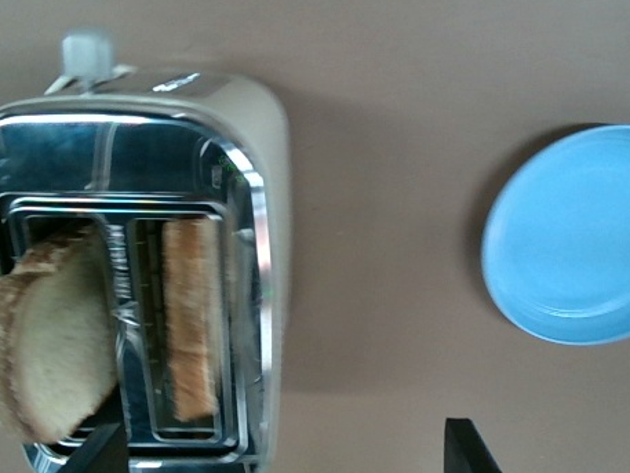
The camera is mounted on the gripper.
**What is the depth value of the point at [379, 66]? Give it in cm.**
It's roughly 40.7 centimeters from the lens.

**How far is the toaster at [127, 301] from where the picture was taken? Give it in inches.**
That's 11.0 inches.

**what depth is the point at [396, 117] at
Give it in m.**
The depth is 0.421 meters.

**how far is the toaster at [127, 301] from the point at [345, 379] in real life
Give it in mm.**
approx 288 millimeters

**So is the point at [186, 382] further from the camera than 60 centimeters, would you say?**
No

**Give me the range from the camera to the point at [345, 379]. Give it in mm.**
The point at [345, 379] sits about 516 millimeters away.

